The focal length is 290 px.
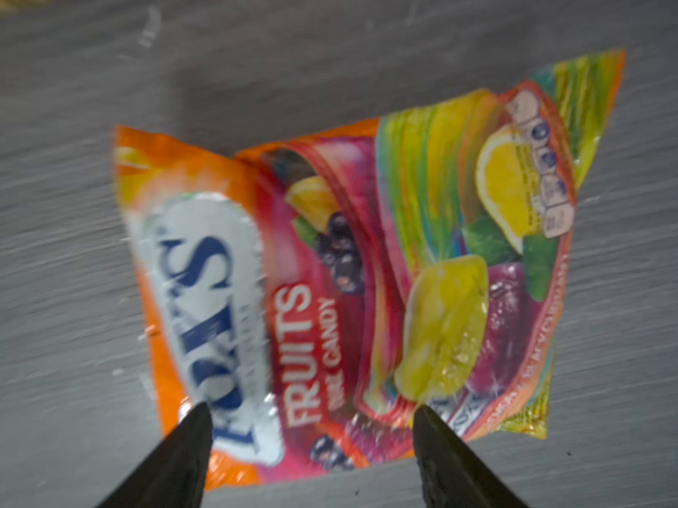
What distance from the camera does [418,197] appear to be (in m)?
0.079

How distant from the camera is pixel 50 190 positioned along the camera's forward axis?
0.102 m

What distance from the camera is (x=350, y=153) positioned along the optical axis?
0.077m

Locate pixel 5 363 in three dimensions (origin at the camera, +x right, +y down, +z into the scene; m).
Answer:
(-0.154, 0.047, 0.117)

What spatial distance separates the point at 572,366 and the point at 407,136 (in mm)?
127

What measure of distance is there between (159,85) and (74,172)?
4.7 cm

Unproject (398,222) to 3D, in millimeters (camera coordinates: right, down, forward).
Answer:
(16, -8, 80)

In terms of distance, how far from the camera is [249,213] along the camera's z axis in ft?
0.243

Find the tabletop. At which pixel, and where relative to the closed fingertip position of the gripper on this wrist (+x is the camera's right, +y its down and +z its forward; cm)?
(12,263), offset (-12.7, -4.7, 1.4)

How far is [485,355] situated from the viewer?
0.091 m

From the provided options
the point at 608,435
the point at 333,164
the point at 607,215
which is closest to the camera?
the point at 333,164

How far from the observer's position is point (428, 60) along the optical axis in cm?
10.3

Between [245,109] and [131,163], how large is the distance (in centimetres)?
4.4

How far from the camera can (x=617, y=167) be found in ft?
0.382

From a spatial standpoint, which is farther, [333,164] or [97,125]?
[97,125]

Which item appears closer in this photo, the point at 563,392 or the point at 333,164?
the point at 333,164

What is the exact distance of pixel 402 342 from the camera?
8.5 cm
